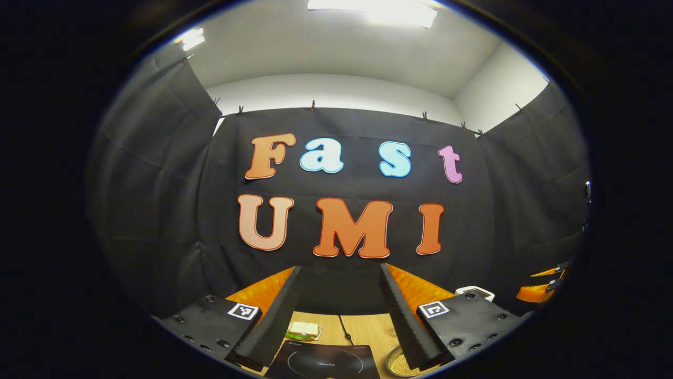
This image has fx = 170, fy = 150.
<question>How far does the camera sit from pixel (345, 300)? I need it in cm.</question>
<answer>approx. 68.0 centimeters</answer>
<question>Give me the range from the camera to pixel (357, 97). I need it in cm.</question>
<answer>approx. 198.2 centimeters</answer>
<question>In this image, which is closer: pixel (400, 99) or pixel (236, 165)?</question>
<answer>pixel (236, 165)</answer>
